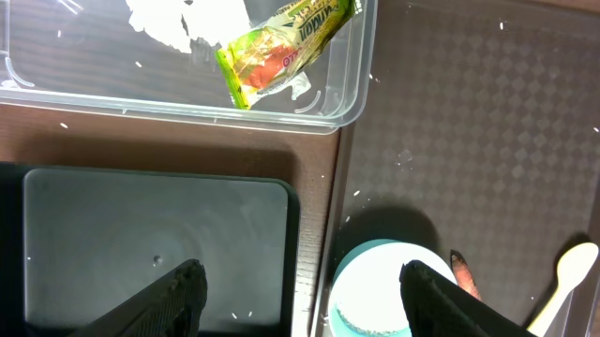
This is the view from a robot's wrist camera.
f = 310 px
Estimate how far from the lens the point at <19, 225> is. ~281 millimeters
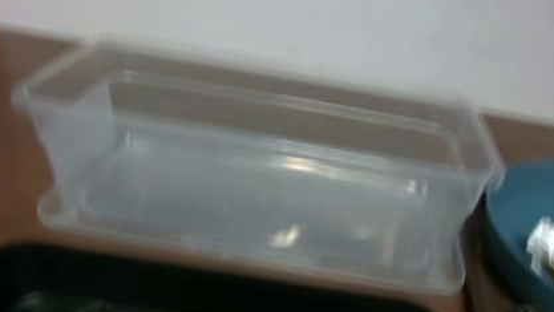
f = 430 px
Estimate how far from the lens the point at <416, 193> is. ~272 millimeters
